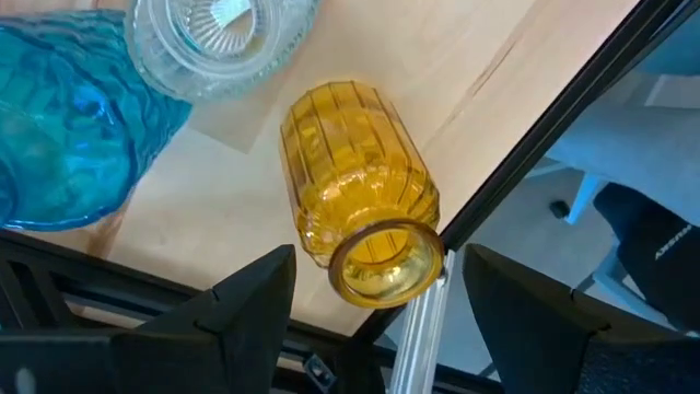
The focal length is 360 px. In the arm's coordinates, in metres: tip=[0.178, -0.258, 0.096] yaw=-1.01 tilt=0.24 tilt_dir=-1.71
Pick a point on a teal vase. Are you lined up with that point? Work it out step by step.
Teal vase: pixel (60, 130)
Where the gripper would land: (379, 248)
Gap right in the image: about -0.087 m
Gap up in the image: about 0.040 m
Image right, in the arm's axes = (cos(yaw), sin(yaw)) = (cos(-1.01), sin(-1.01)) = (0.532, -0.847)
Image up, in the arm's axes = (-sin(yaw), cos(yaw)) = (0.847, 0.532)
Move = gap right * image right + gap up * image up = -0.087 * (0.532, -0.847) + 0.040 * (0.847, 0.532) = (-0.012, 0.095) m
Target = tip + move = (0.178, -0.258) + (-0.012, 0.095) = (0.166, -0.163) m
Length of the move = sqrt((-0.012)^2 + 0.095^2) = 0.096 m
Lined up (within 0.02 m)? 0.096 >= 0.02, so no
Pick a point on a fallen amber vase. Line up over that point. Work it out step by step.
Fallen amber vase: pixel (356, 203)
Where the gripper would land: (379, 248)
Gap right in the image: about -0.007 m
Gap up in the image: about 0.014 m
Image right, in the arm's axes = (cos(yaw), sin(yaw)) = (cos(-1.01), sin(-1.01)) = (0.532, -0.847)
Image up, in the arm's axes = (-sin(yaw), cos(yaw)) = (0.847, 0.532)
Move = gap right * image right + gap up * image up = -0.007 * (0.532, -0.847) + 0.014 * (0.847, 0.532) = (0.008, 0.013) m
Target = tip + move = (0.178, -0.258) + (0.008, 0.013) = (0.186, -0.245) m
Length of the move = sqrt(0.008^2 + 0.013^2) = 0.015 m
Lined up to begin with (within 0.02 m)? 0.015 < 0.02, so yes
